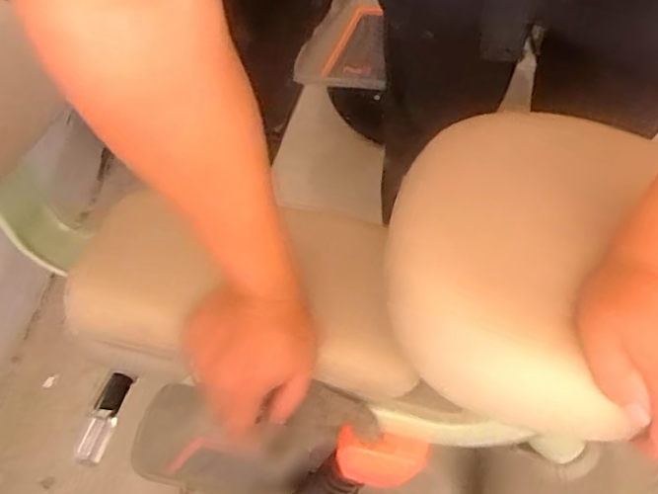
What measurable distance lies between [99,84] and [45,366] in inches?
37.74

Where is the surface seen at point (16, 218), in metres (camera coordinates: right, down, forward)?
(-0.283, -0.025, 0.541)

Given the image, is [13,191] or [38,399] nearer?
[13,191]

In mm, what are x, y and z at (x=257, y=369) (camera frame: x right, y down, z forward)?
(-53, 90, 443)

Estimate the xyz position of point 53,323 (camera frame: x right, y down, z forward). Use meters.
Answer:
(-0.527, 0.146, 1.143)

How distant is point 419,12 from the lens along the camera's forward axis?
56.1 centimetres

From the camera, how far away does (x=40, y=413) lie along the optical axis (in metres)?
1.044

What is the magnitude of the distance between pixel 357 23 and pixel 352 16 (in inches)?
0.61

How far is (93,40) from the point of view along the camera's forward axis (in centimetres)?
26.5

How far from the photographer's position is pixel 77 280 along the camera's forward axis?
0.515 m

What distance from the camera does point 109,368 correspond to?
1.104m

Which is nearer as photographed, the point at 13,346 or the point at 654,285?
the point at 654,285

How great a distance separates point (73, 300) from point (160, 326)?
7.7 cm

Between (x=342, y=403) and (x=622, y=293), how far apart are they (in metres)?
0.240

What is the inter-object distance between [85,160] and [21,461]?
0.617 meters

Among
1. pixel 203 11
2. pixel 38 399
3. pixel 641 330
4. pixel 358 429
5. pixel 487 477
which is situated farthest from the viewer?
pixel 38 399

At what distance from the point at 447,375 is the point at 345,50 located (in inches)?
33.40

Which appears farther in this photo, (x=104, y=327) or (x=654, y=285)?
(x=104, y=327)

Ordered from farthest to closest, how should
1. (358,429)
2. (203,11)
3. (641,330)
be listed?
(358,429)
(641,330)
(203,11)

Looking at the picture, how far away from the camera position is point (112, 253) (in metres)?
0.550

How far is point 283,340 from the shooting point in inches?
17.73

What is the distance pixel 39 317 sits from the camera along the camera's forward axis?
3.702 ft

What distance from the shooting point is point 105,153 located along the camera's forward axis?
4.212ft
